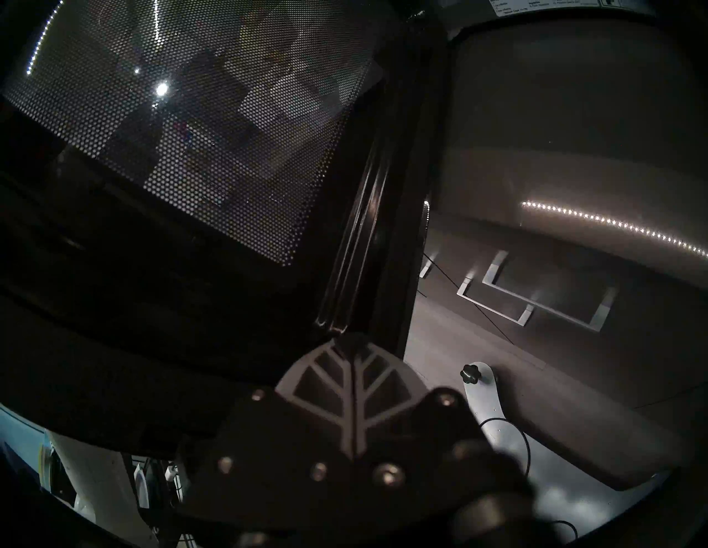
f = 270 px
1. Estimate the true distance between point <316, 231> and point <499, 419>.
(1) 85.5cm
(2) 150.9cm
(3) 266.3cm
(4) 470.0cm
(1) 85.5cm
2. Estimate the true distance between point <587, 103> and point <523, 256>.
(1) 5.7cm
(2) 11.3cm
(3) 2.9cm
(4) 22.2cm
(2) 11.3cm
3. Estimate the true distance between point <176, 166> and point <571, 464>.
(1) 95.7cm
(2) 134.1cm
(1) 95.7cm
4. Which is further off, point <316, 231> or point <374, 41>?
(1) point <316, 231>
(2) point <374, 41>
(2) point <374, 41>
5. Which of point <587, 103> and point <571, 464> is at the front, depth-wise?
(1) point <587, 103>
(2) point <571, 464>
(1) point <587, 103>
6. Estimate the distance from the camera to point <176, 166>.
(1) 8.2cm
(2) 12.2cm
(2) 12.2cm
7. Quick one: depth of point <523, 256>?
(1) 10.8cm
(2) 28.7cm
(3) 17.6cm
(4) 6.6cm
(3) 17.6cm
